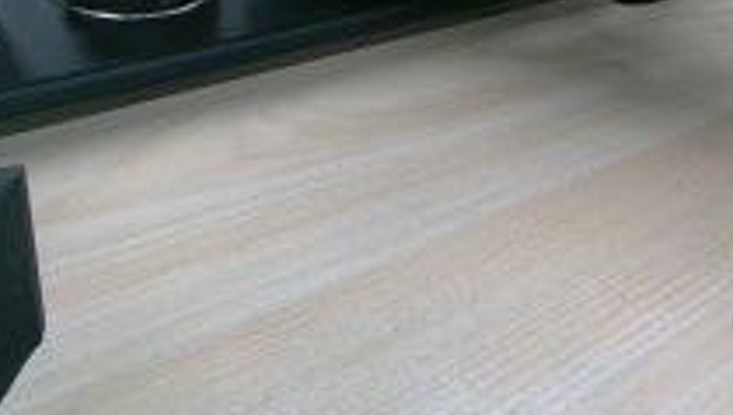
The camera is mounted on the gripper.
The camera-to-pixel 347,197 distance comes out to 19 cm.
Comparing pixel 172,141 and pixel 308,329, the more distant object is pixel 172,141.
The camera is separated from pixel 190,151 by 20 cm.
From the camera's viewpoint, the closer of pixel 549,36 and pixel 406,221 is pixel 406,221.
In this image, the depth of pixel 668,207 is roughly 21 cm.
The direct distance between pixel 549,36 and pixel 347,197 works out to 13 cm.
